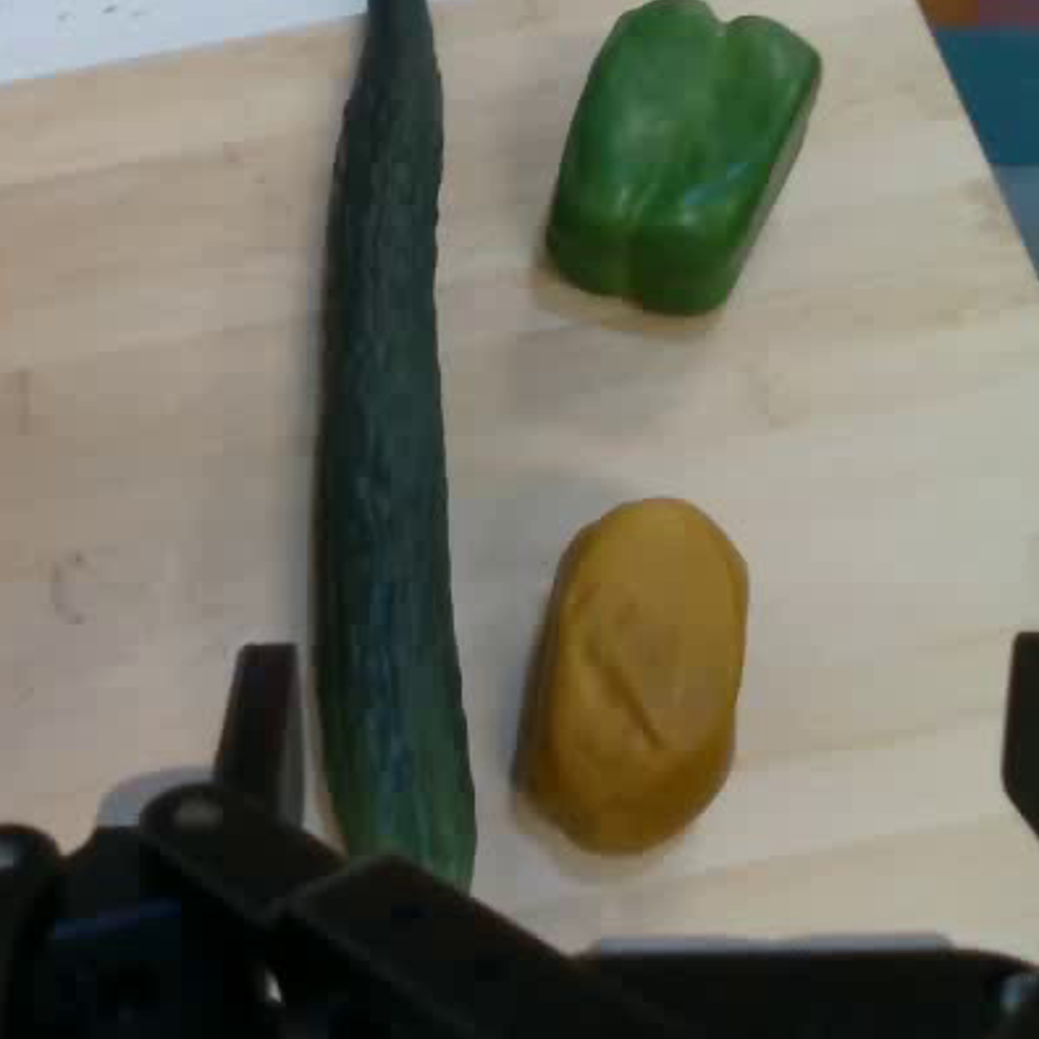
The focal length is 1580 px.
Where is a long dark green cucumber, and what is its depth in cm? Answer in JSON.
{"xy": [389, 418], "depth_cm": 45.0}
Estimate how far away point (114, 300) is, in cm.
52.2
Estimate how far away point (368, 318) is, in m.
0.466
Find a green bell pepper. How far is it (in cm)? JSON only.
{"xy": [683, 148], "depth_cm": 45.3}
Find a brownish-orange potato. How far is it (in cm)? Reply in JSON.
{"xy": [638, 675], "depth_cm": 39.2}
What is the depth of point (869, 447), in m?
0.479
